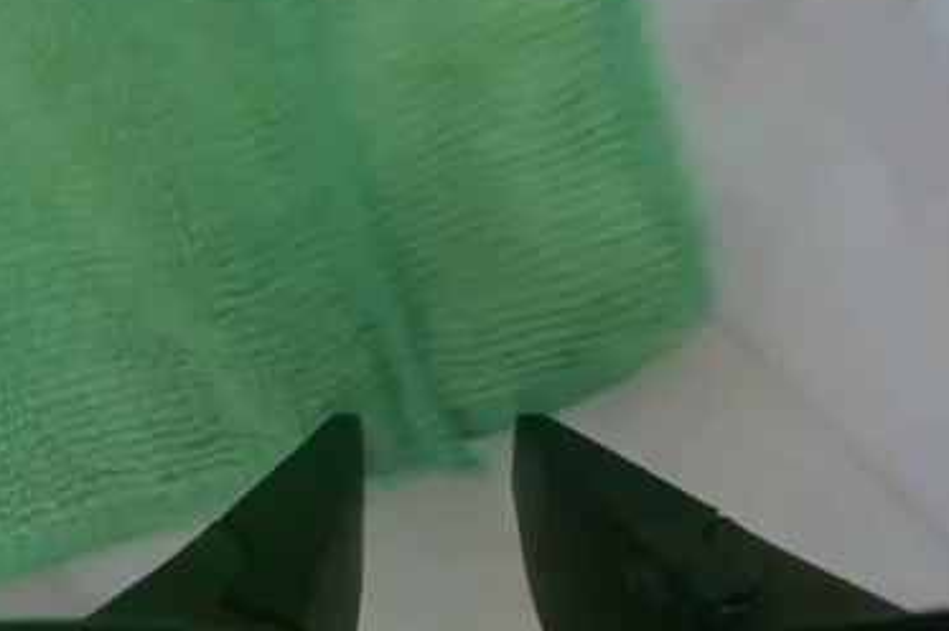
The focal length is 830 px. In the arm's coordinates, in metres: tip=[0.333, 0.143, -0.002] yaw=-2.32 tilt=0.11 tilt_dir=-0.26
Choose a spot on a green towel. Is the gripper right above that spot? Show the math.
Green towel: pixel (97, 153)
Where the gripper would land: (437, 421)
Offset right in the image ≈ -0.046 m
Offset up in the image ≈ 0.036 m
Image right, in the arm's axes = (cos(yaw), sin(yaw)) = (cos(-2.32), sin(-2.32)) = (-0.681, -0.732)
Image up, in the arm's axes = (-sin(yaw), cos(yaw)) = (0.732, -0.681)
Move = offset right * image right + offset up * image up = -0.046 * (-0.681, -0.732) + 0.036 * (0.732, -0.681) = (0.058, 0.009) m
New position = tip + move = (0.333, 0.143) + (0.058, 0.009) = (0.391, 0.152) m
Length of the move = sqrt(0.058^2 + 0.009^2) = 0.059 m
Lined up (within 0.02 m)? 0.059 >= 0.02, so no
